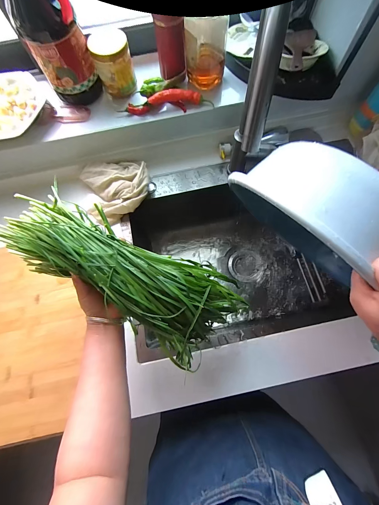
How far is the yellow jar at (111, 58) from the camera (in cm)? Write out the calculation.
Endpoints: (103, 28), (121, 98)
Real span ~ 16.5 cm
Apparent span = sqrt((121 - 103)**2 + (98 - 28)**2) = 72 px
Focal length ~ 230 px
Distance from the camera = focal length * real span / apparent span = 230 * 16.5 / 72 = 52.7 cm
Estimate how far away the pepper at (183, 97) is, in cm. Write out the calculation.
Endpoints: (147, 103), (210, 101)
Real span ~ 14.7 cm
Apparent span = sqrt((210 - 147)**2 + (103 - 101)**2) = 63 px
Distance from the camera = focal length * real span / apparent span = 230 * 14.7 / 63 = 53.7 cm
